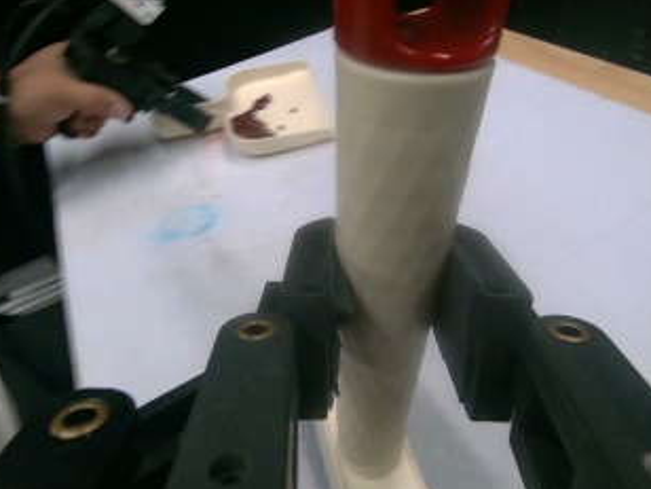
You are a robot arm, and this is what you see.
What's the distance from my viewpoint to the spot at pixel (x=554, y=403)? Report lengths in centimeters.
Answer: It's roughly 5.9 cm from the lens.
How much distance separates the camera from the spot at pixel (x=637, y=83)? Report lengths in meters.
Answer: The spot at pixel (x=637, y=83) sits about 0.455 m away.
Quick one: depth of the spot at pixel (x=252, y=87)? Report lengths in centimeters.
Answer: Looks like 56.1 cm.
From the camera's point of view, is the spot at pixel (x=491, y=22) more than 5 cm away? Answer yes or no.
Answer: yes
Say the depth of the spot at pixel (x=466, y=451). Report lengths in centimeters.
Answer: About 20.8 cm.
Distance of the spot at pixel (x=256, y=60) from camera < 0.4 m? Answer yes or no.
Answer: no
